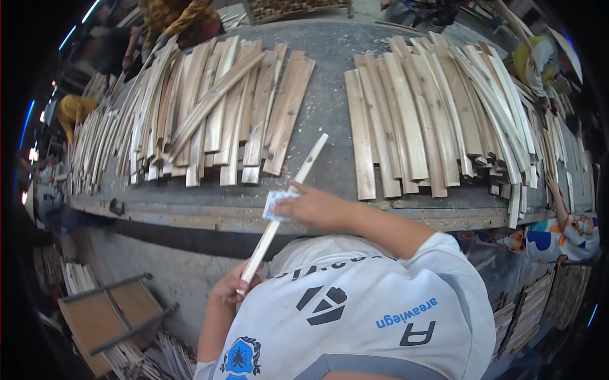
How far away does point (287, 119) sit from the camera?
549mm

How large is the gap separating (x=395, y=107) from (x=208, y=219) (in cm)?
68.1

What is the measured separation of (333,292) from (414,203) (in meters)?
0.440

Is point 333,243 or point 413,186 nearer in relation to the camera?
point 333,243

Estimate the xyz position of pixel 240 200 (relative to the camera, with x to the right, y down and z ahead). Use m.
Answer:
(-0.228, -0.003, 0.565)

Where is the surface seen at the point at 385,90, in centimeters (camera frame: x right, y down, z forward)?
(21.8, -34.5, 51.0)

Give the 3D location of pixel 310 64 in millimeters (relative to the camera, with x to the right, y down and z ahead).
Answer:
(-19, -486, 573)

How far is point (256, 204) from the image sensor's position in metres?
0.561

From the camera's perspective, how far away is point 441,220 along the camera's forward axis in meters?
0.536

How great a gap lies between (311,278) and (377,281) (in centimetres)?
8.8

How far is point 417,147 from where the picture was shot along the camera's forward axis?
1.547ft

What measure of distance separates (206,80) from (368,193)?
1.978 ft

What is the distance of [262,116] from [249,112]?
43mm

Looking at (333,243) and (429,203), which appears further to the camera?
(429,203)

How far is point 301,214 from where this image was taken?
0.366m

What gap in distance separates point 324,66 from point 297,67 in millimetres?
110

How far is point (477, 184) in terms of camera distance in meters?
0.517

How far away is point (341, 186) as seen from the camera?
0.558 meters

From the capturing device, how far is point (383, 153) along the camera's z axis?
0.523 metres

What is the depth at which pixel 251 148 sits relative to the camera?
0.523 m

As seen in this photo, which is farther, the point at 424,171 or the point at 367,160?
the point at 367,160
